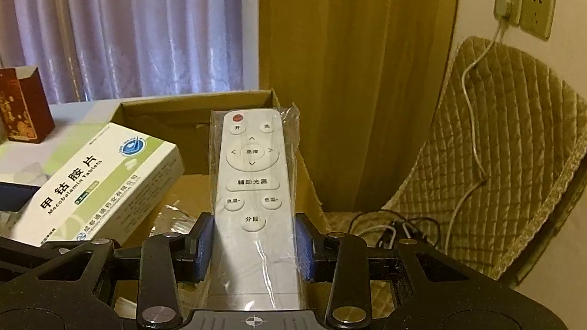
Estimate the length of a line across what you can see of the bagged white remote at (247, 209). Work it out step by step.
Physical span ≈ 3.6 cm
Edges: (214, 209), (292, 209)
Span in the image = 292 − 214 = 78 px
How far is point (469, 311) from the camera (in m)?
0.050
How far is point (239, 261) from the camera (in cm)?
12.8
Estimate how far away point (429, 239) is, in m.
0.715
